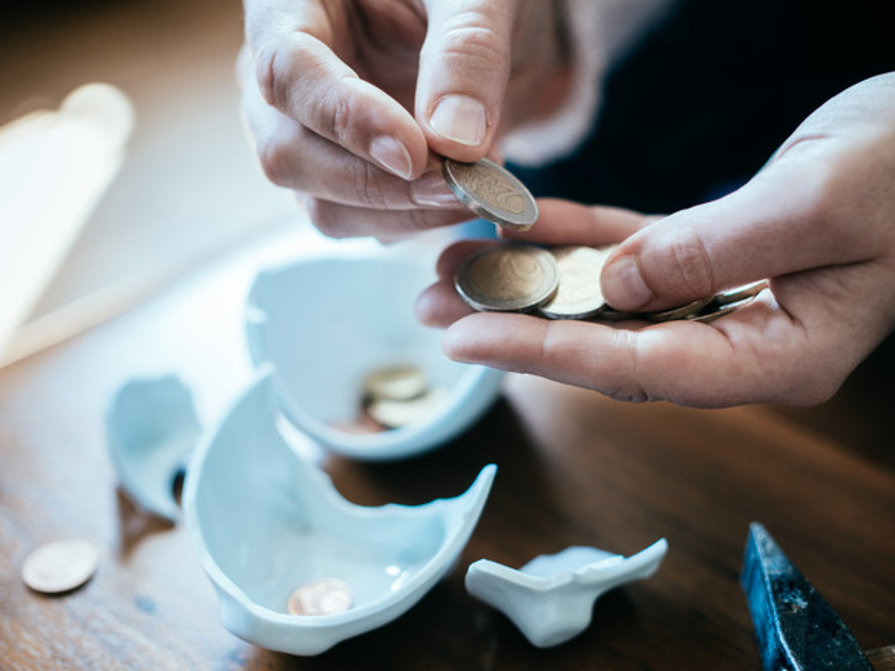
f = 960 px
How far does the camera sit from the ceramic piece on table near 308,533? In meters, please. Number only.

0.231

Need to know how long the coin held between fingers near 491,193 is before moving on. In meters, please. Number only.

0.025

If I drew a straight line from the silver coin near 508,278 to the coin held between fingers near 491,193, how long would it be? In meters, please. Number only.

0.026

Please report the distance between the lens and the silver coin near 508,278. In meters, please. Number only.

0.239

